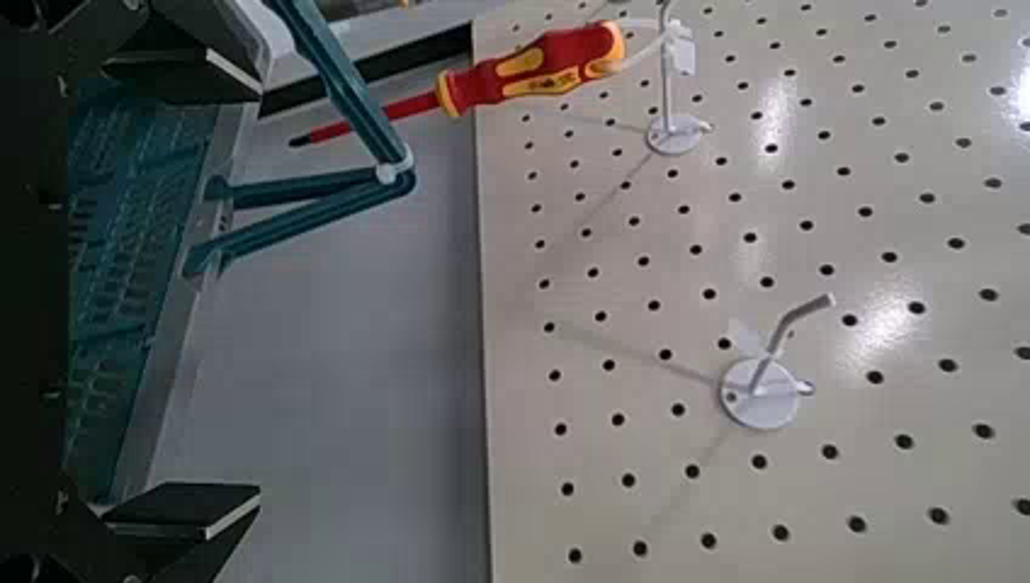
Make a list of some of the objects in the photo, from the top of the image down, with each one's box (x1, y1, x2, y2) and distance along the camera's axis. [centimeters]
1. white pegboard: [476, 0, 1030, 583]; 28.5 cm
2. red yellow screwdriver: [289, 22, 624, 148]; 26.3 cm
3. teal plastic basket: [63, 78, 216, 500]; 31.1 cm

